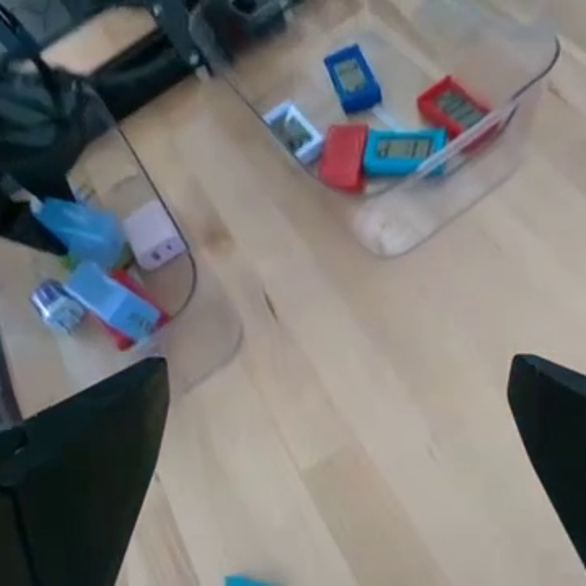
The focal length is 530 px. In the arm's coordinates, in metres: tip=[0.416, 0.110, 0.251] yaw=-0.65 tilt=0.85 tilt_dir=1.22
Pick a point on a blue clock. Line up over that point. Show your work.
Blue clock: pixel (354, 80)
Where the gripper would land: (442, 490)
Gap right in the picture ≈ -0.038 m
Gap up in the picture ≈ 0.342 m
Picture right, in the arm's axes = (cos(yaw), sin(yaw)) = (cos(-0.65), sin(-0.65)) = (0.796, -0.605)
Picture up, in the arm's axes = (-sin(yaw), cos(yaw)) = (0.605, 0.796)
Move = gap right × picture right + gap up × picture up = -0.038 × (0.796, -0.605) + 0.342 × (0.605, 0.796) = (0.177, 0.295) m
New position = tip + move = (0.416, 0.110) + (0.177, 0.295) = (0.593, 0.405) m
Length of the move = √(0.177² + 0.295²) = 0.344 m
Lined up to begin with (within 0.02 m)? 0.344 ≥ 0.02, so no
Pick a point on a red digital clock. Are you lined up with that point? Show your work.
Red digital clock: pixel (451, 108)
Where the gripper would land: (442, 490)
Gap right in the picture ≈ 0.041 m
Gap up in the picture ≈ 0.290 m
Picture right, in the arm's axes = (cos(yaw), sin(yaw)) = (cos(-0.65), sin(-0.65)) = (0.796, -0.605)
Picture up, in the arm's axes = (-sin(yaw), cos(yaw)) = (0.605, 0.796)
Move = gap right × picture right + gap up × picture up = 0.041 × (0.796, -0.605) + 0.290 × (0.605, 0.796) = (0.208, 0.206) m
New position = tip + move = (0.416, 0.110) + (0.208, 0.206) = (0.624, 0.316) m
Length of the move = √(0.208² + 0.206²) = 0.293 m
Lined up (within 0.02 m)? 0.293 ≥ 0.02, so no
